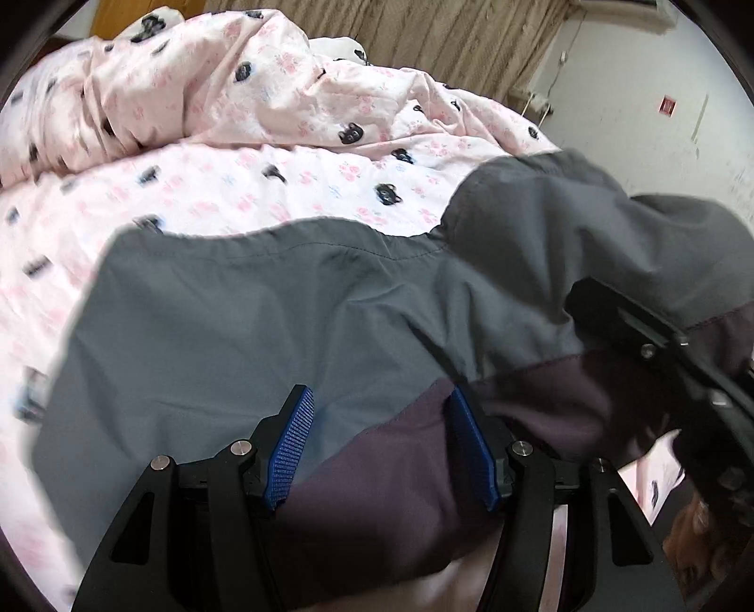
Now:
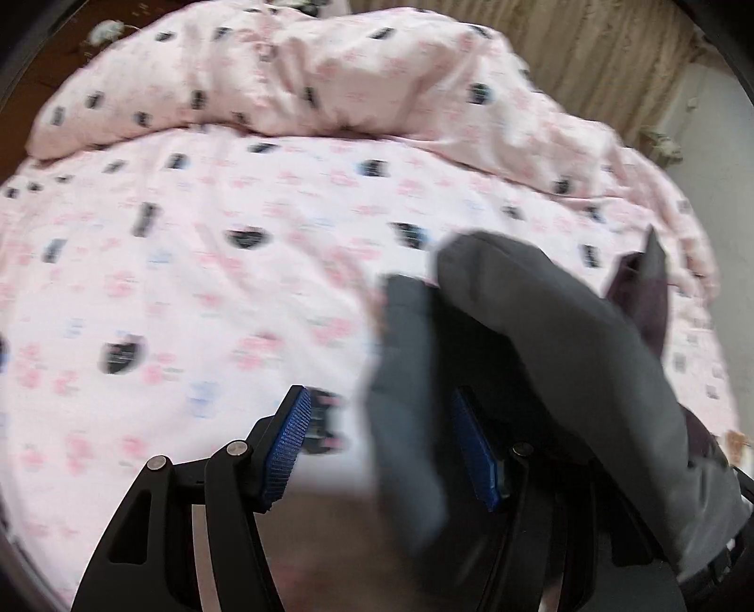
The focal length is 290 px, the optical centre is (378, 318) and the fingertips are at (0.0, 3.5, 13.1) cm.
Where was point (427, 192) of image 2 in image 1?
[187, 181]
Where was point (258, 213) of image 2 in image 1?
[50, 244]
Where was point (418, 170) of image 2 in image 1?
[187, 164]
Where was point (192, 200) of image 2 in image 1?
[14, 245]
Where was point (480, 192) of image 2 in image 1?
[244, 165]
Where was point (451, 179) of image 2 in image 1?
[215, 162]
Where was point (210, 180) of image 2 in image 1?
[28, 224]
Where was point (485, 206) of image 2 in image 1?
[244, 176]
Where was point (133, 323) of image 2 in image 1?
out of view
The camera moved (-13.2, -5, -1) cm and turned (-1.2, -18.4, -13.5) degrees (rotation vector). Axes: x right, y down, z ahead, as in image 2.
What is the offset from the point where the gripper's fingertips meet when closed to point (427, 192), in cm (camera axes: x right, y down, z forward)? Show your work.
Same point in image 1: (187, 181)
Lens distortion: too large to triangulate
Depth ~ 28.5 cm
Right of the camera ~ 5.2 cm
Down from the camera ~ -13.4 cm
Offset = (right, down, depth) - fingertips = (5.2, -13.4, 28.5) - (0.0, 3.5, 13.1) = (5.2, -16.9, 15.4) cm
Between the fingers? no
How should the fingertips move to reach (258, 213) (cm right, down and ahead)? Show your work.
Same point in image 1: (50, 244)
Lens distortion: too large to triangulate
Depth ~ 22.6 cm
Right of the camera ~ -10.5 cm
Down from the camera ~ -9.2 cm
Offset = (right, down, depth) - fingertips = (-10.5, -9.2, 22.6) - (0.0, 3.5, 13.1) = (-10.5, -12.7, 9.5) cm
Between the fingers? no
